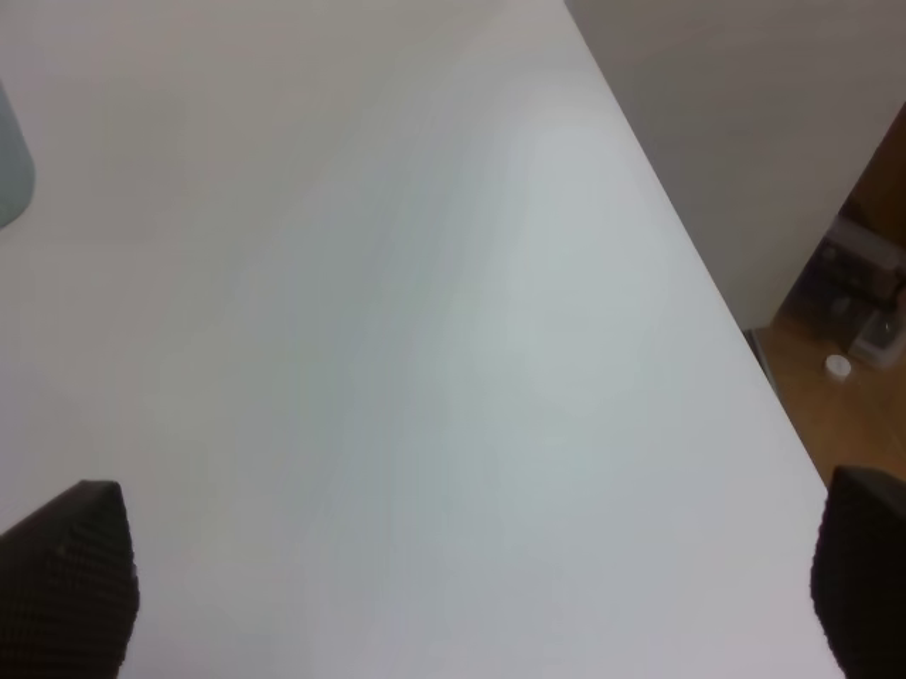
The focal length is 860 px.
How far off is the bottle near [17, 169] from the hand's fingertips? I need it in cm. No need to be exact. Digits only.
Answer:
42
